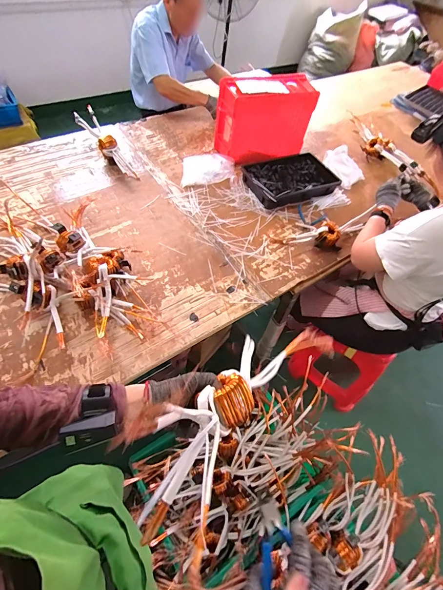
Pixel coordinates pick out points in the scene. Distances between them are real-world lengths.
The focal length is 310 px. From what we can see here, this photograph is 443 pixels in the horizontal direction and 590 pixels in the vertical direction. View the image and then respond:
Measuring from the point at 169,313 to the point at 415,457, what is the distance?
1581 mm

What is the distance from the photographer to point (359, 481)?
96.4 cm

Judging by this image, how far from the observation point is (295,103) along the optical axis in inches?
48.53

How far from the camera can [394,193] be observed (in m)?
1.074

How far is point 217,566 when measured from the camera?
888 millimetres

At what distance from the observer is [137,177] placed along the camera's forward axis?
1269mm

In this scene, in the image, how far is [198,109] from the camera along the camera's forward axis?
1614mm

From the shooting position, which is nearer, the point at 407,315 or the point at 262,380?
the point at 262,380

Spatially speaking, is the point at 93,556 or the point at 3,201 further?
the point at 3,201

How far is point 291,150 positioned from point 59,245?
41.84 inches

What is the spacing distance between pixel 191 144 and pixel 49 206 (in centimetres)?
70.5

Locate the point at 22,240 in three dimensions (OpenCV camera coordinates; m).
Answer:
(-0.605, -0.167, 0.935)

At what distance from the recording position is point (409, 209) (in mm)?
1151

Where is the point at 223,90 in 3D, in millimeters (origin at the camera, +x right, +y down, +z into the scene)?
(9, -825, 1241)

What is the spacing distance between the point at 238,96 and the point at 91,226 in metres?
0.746

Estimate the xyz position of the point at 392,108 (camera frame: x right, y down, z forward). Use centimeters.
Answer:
(105.0, -114.6, 189.0)

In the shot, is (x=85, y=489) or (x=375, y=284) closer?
(x=85, y=489)

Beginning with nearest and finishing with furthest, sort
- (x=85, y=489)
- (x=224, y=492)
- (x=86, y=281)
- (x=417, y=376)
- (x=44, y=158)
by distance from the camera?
1. (x=85, y=489)
2. (x=86, y=281)
3. (x=224, y=492)
4. (x=44, y=158)
5. (x=417, y=376)

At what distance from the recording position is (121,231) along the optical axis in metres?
1.094

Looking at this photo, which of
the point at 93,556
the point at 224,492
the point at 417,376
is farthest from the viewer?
the point at 417,376

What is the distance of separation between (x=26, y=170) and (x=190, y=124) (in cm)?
79.0

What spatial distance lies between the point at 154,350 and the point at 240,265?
406 mm

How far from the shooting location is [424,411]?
1.622 m
